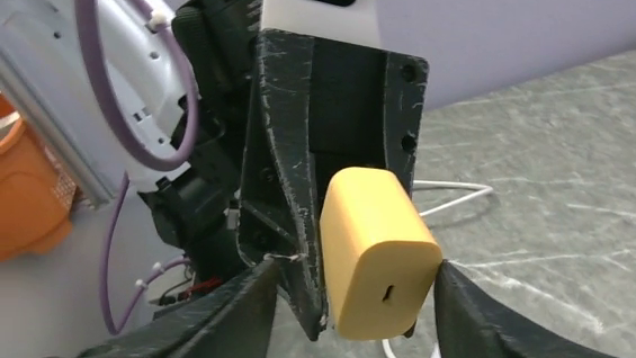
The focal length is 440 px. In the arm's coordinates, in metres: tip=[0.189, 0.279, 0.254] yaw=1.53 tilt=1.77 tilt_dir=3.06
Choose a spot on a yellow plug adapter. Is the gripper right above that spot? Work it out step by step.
Yellow plug adapter: at (381, 253)
Spot straight below the gripper: (352, 269)
Offset right in the image ≈ 0.014 m
Offset up in the image ≈ -0.013 m (measured in the arm's xy plane; from this camera angle, the point appears above the landing spot)
Image right, in the arm's axes = (cos(yaw), sin(yaw)) = (cos(1.53), sin(1.53)) = (0.041, 0.999)
Image up, in the arm's axes = (-sin(yaw), cos(yaw)) = (-0.999, 0.041)
Move = offset right × image right + offset up × image up = 0.014 × (0.041, 0.999) + (-0.013) × (-0.999, 0.041) = (0.014, 0.013) m
Target = tip + move = (0.189, 0.279) + (0.014, 0.013) = (0.203, 0.292) m
Distance to move = √(0.014² + 0.013²) = 0.019 m
Lined up (within 0.02 m)? 0.019 < 0.02, so yes
